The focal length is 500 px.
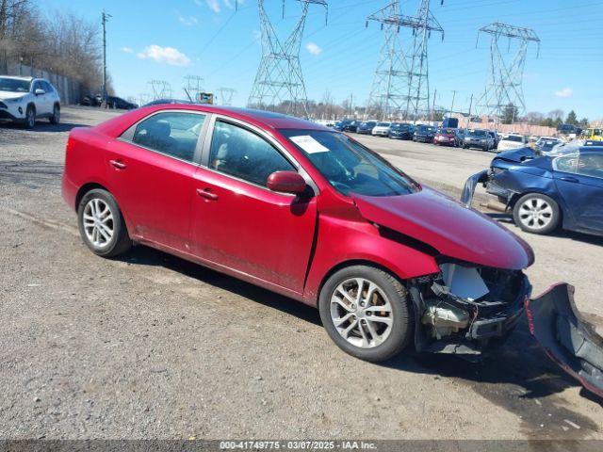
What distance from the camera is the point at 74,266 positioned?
4820 millimetres

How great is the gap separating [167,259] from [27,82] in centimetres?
1508

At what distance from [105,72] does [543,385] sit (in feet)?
207

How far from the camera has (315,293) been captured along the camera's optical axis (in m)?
3.79

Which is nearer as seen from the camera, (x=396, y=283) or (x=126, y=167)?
(x=396, y=283)

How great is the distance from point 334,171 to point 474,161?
23.8 m

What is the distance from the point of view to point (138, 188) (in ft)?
15.1

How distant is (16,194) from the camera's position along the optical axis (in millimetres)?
7430

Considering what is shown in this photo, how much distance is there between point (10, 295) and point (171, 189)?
1529 mm

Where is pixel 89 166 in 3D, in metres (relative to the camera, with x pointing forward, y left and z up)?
(4.94, 2.08, 0.59)

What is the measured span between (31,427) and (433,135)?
4610 centimetres

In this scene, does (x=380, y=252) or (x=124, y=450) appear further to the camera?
(x=380, y=252)

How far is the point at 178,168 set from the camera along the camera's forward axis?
437 centimetres

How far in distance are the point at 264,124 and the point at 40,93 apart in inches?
631

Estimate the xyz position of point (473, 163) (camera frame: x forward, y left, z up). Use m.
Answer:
(24.09, -8.24, 3.00)

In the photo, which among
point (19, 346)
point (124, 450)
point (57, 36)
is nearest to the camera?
point (124, 450)

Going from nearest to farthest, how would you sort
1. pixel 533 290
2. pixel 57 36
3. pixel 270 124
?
pixel 270 124, pixel 533 290, pixel 57 36

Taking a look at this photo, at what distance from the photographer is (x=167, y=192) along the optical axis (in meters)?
4.40

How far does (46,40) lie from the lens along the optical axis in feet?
185

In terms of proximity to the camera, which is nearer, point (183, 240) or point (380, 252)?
point (380, 252)

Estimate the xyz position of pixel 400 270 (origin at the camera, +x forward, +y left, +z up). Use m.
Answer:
(3.36, -0.66, -0.30)

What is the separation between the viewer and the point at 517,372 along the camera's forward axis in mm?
3711

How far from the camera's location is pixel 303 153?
400 cm
